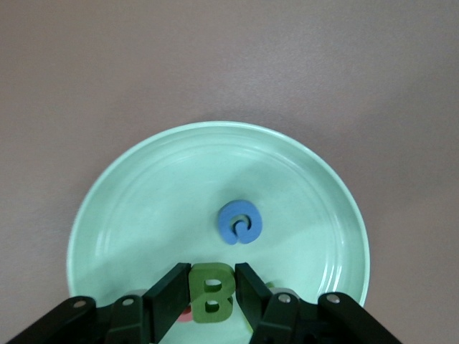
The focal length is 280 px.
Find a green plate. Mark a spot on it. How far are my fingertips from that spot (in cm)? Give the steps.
Where the fingertips would meet: pixel (212, 274), depth ≈ 16.4 cm
Green plate: pixel (145, 220), depth ≈ 20.0 cm
Forward = object depth − fingertip depth = 20.0 − 16.4 = 3.6 cm
Right of the fingertips ≈ -5.1 cm
Down from the fingertips ≈ -2.6 cm
Total distance = √(forward² + right² + down²) = √(3.6² + (-5.1)² + (-2.6)²) = 6.8 cm
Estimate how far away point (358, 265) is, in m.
0.186
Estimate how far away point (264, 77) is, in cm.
19.3
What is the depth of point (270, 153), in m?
0.188
